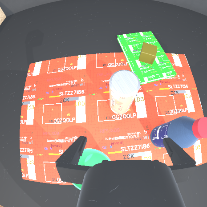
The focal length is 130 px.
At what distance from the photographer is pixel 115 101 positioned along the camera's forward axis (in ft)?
0.800

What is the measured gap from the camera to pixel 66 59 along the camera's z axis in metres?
0.394

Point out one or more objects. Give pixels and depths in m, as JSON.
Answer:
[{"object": "block", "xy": [147, 53], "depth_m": 0.315}, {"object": "book", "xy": [143, 68], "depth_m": 0.350}, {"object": "bottle", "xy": [182, 131], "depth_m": 0.167}, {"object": "can", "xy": [123, 90], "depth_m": 0.205}]

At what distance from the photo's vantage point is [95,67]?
1.234ft

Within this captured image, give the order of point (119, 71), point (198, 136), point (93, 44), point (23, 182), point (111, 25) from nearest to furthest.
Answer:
point (198, 136), point (119, 71), point (23, 182), point (93, 44), point (111, 25)

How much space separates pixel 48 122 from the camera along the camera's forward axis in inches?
13.15

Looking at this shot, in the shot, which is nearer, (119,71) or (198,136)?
(198,136)

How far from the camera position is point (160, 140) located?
239 millimetres

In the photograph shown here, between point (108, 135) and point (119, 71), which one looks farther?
point (108, 135)

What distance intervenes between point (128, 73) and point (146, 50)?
0.158m

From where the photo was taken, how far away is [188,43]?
1.313 ft

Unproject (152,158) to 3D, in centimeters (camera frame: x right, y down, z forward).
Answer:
(12.2, 14.2, 28.9)

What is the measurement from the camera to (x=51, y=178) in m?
0.287

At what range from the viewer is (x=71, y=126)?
32.7 centimetres

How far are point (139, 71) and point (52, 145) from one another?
31.3 centimetres

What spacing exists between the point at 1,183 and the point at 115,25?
0.709m

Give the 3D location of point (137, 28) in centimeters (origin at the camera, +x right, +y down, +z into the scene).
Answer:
(12.5, -29.1, 42.6)

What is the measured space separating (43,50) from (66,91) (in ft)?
0.674
